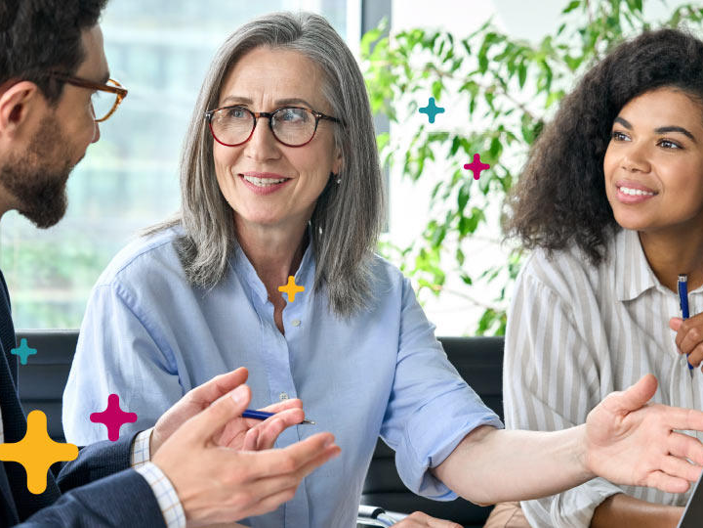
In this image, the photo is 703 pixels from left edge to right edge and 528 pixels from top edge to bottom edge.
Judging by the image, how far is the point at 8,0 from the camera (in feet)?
3.46

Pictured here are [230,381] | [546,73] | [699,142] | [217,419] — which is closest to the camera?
[217,419]

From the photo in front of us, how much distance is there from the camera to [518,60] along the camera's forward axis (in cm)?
344

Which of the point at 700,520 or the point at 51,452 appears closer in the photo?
the point at 700,520

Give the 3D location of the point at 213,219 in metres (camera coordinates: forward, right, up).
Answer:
(1.67, -0.23, 0.08)

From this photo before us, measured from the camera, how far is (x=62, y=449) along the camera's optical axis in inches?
54.9

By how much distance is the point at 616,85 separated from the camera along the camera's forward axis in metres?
2.04

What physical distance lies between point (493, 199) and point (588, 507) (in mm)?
2092

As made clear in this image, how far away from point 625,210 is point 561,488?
0.68 meters

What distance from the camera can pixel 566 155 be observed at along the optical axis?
2132mm

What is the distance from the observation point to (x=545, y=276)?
1.94 metres

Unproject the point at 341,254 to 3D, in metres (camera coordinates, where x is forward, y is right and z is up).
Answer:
(1.77, -0.02, 0.02)

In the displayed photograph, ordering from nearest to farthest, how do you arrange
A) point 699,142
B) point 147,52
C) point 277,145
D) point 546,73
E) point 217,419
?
point 217,419 → point 277,145 → point 699,142 → point 546,73 → point 147,52

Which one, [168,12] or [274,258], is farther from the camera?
[168,12]

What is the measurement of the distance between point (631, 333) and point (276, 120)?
83 cm

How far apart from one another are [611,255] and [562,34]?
177 cm

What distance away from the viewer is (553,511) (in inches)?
68.5

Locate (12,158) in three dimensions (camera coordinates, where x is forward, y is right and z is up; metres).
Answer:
(1.09, -0.37, 0.12)

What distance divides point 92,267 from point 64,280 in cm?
11

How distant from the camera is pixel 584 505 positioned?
169 cm

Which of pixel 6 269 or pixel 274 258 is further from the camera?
pixel 6 269

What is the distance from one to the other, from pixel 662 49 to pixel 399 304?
0.78 m

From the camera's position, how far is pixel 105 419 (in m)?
1.45
